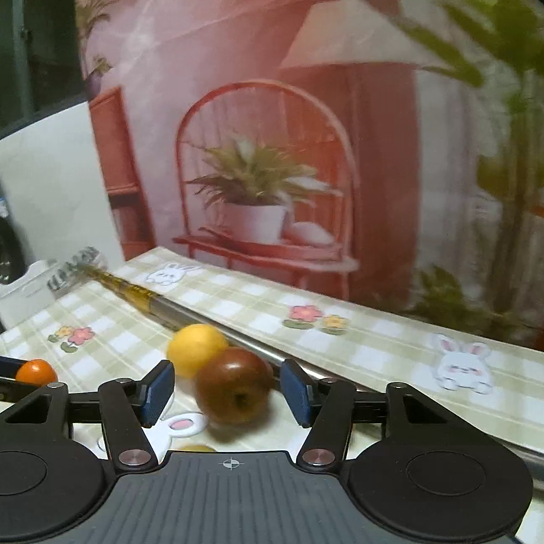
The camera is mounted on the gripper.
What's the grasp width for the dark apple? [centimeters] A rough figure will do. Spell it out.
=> Six centimetres.
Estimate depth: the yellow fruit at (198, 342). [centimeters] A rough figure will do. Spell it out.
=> Twenty-eight centimetres.
